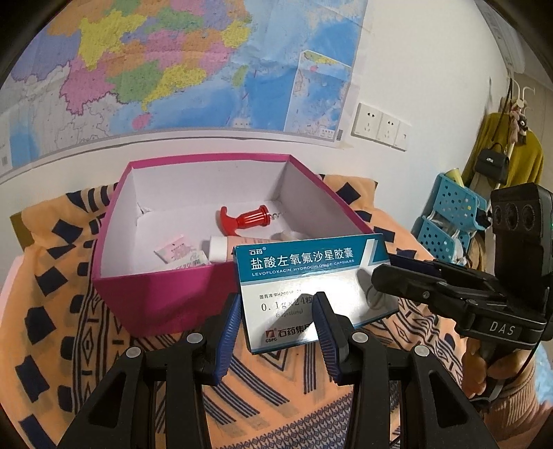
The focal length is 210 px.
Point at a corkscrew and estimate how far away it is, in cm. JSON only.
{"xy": [246, 218], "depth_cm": 34.4}
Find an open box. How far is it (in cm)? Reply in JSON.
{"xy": [166, 297], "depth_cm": 15.7}
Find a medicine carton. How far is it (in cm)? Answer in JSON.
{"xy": [310, 283], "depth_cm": 12.9}
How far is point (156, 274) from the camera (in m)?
0.14
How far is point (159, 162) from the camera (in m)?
0.28
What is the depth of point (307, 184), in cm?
34.3
